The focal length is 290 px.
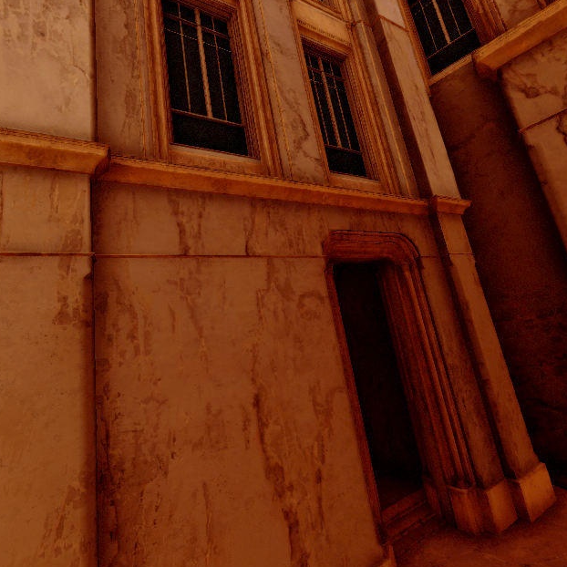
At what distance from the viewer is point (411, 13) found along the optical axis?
718 centimetres

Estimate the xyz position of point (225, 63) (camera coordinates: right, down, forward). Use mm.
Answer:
(-863, -3291, 4334)

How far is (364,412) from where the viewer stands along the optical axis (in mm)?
5936

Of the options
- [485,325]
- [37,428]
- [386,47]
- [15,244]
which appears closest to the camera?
[37,428]

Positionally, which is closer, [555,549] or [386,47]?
[555,549]

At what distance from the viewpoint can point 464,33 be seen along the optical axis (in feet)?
21.1

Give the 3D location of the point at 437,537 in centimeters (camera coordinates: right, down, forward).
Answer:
(200, 330, 381)

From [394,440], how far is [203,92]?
642cm

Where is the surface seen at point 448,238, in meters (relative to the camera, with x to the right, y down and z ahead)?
(2.67, -0.73, 4.71)

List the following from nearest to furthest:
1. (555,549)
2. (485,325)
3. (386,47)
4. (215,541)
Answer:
(215,541), (555,549), (485,325), (386,47)

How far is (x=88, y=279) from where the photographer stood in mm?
2323

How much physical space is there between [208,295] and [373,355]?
3940 mm

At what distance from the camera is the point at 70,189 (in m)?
2.40

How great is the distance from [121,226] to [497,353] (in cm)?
535

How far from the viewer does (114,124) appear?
2870 mm

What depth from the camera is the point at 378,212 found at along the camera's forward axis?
14.2 ft

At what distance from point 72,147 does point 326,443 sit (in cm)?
355

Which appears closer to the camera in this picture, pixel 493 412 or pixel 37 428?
pixel 37 428

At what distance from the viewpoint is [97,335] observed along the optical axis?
2.36m

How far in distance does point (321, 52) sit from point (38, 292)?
19.4 feet

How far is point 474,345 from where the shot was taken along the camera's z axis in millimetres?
4345

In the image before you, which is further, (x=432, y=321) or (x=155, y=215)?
(x=432, y=321)

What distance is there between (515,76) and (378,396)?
6.48 metres
